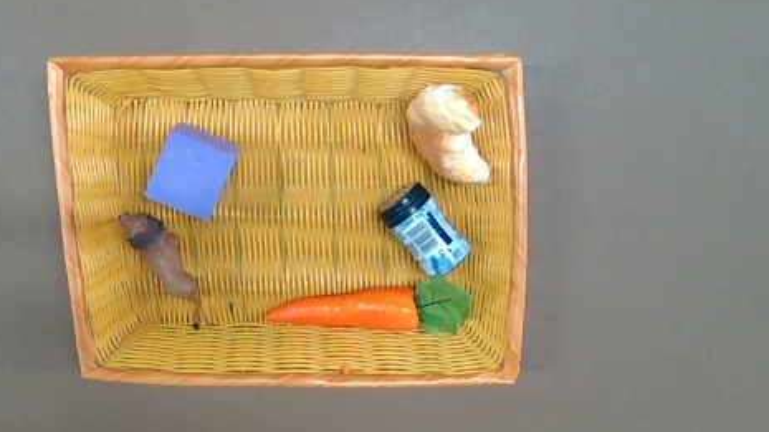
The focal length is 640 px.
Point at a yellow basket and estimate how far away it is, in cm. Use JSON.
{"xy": [296, 229], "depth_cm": 60.7}
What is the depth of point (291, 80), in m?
0.544
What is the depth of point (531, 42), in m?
0.576
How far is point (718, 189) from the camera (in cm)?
59.1
